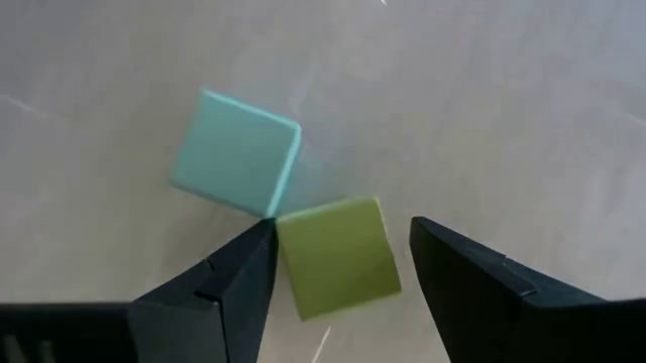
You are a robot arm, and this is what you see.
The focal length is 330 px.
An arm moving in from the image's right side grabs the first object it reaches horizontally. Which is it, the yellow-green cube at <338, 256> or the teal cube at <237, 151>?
The yellow-green cube.

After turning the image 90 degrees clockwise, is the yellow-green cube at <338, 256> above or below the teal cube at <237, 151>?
Below.

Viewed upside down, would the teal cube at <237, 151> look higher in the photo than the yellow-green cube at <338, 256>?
No.

